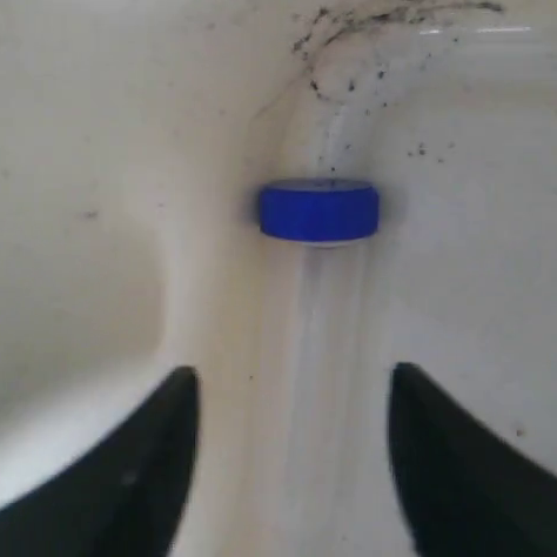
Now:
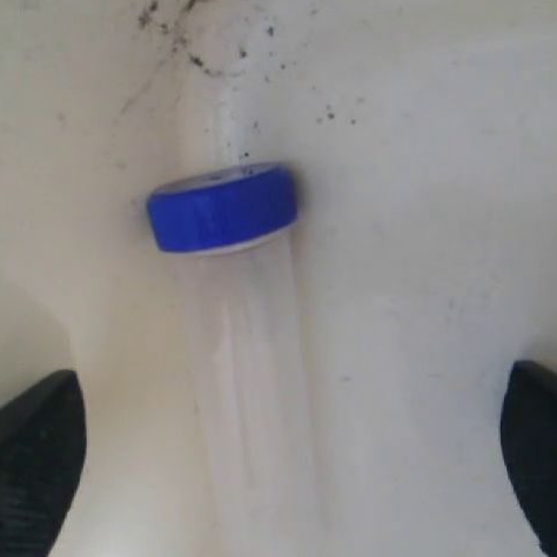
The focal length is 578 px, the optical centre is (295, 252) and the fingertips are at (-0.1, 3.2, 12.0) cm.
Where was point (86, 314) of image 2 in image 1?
[192, 281]
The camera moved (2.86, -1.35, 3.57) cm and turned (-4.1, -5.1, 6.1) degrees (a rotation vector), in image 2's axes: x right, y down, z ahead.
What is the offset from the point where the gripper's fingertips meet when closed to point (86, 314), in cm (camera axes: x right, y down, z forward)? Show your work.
In image 1: (192, 281)
Lens distortion: small
With the camera's turn undone = (192, 281) rotated by (4.1, 5.1, -6.1) degrees = (246, 247)
Shift in x = 246 - 86 = 160 px
Pixels from centre = 246 - 295 = -49 px
Depth = (focal length * move right - pixels from centre * move ahead) / shift = (578 * 2.86 - (-49) * 3.57) / 160 = (1653.08 - (-174.93)) / 160 = 1828.01 / 160 = 11.4 cm
Right of the camera = (x - centre x) * depth / focal length = (86 - 295) * 11.4 / 578 = -4.1 cm
Down from the camera = (y - centre y) * depth / focal length = (314 - 252) * 11.4 / 578 = 1.2 cm
From the fingertips = (right, down, depth) - fingertips = (-4.1, 1.2, 11.4) - (-0.1, 3.2, 12.0) = (-4.0, -2.0, -0.6) cm
If I closed now, would that point be between the fingertips? no
